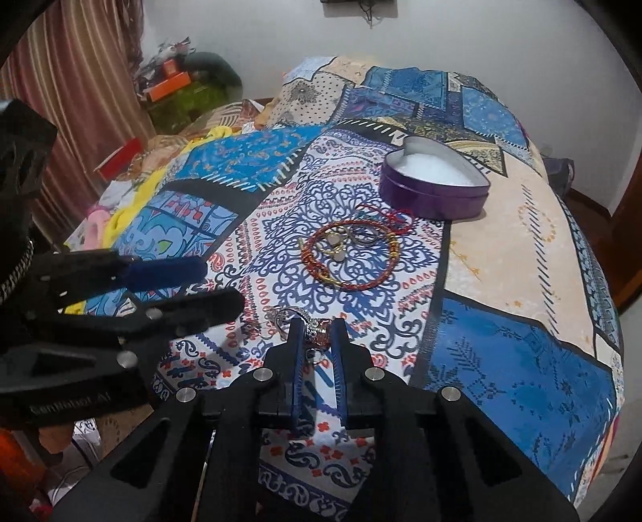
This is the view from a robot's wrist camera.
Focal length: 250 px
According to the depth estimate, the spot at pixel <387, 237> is 17.3 cm from the camera.
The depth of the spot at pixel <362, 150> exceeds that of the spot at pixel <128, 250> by 4.9 cm.
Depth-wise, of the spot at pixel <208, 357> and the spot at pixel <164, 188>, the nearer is the spot at pixel <208, 357>.
